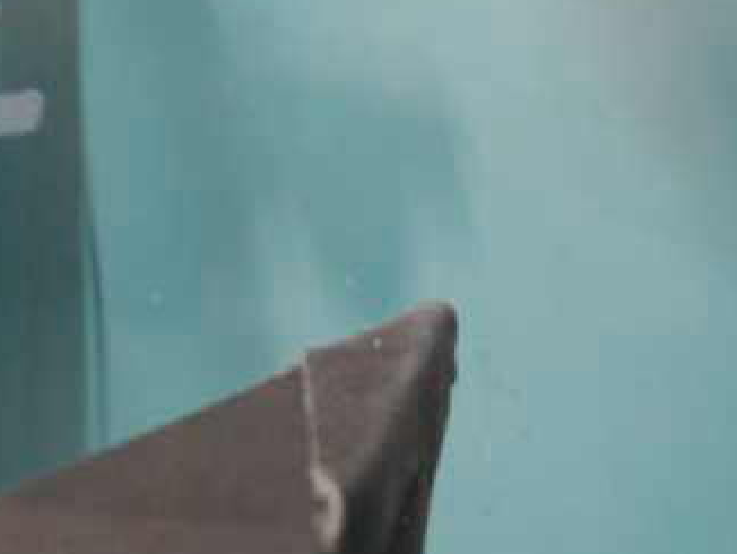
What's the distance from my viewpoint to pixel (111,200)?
approx. 42 cm

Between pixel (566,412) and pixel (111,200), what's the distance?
approx. 14 cm

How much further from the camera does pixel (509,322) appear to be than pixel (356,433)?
approx. 29 cm

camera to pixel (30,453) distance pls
approx. 35 cm

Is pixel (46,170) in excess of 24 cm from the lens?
yes

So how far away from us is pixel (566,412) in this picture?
approx. 38 cm

